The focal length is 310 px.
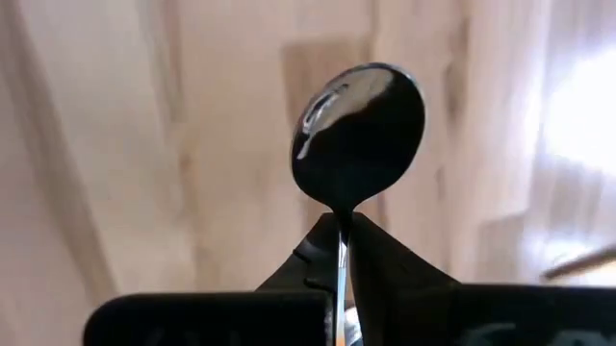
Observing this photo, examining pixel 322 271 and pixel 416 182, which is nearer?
pixel 322 271

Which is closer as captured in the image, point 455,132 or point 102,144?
point 102,144

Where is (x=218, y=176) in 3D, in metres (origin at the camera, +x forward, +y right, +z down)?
(0.137, -0.042, 0.001)

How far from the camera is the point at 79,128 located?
0.12 metres

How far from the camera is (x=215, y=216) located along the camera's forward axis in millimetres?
142

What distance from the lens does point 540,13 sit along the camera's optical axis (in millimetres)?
150

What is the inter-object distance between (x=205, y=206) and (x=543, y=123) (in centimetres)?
18.0

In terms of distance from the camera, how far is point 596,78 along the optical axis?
0.17 m

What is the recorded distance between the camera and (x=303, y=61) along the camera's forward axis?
132mm

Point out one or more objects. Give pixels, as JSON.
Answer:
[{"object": "purple-handled spoon", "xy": [358, 135]}]

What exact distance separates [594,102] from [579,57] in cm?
2.9

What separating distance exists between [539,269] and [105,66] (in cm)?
25.9

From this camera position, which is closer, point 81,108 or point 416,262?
point 416,262

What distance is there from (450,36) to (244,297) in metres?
0.15

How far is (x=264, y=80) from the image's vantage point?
130mm

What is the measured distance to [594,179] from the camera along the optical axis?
18.7 cm

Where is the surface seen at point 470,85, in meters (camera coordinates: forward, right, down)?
(0.152, 0.076, -0.043)

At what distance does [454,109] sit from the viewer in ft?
0.50
